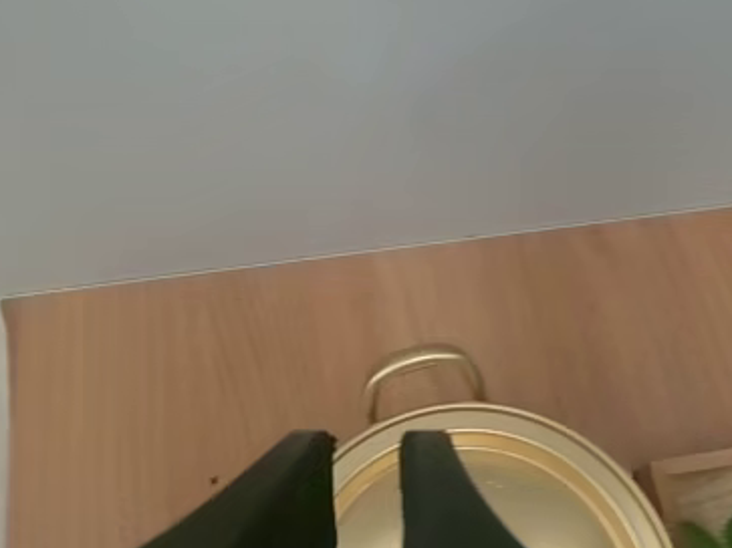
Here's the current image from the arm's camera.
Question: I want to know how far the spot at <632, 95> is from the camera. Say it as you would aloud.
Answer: thirty-five centimetres

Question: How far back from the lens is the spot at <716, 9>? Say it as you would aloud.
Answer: thirty centimetres

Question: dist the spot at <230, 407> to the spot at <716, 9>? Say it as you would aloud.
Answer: thirty centimetres

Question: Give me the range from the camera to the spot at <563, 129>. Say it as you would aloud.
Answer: thirty-seven centimetres

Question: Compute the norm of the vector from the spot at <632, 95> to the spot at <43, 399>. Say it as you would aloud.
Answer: thirty-three centimetres

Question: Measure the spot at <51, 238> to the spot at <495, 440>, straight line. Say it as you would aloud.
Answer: twenty-four centimetres

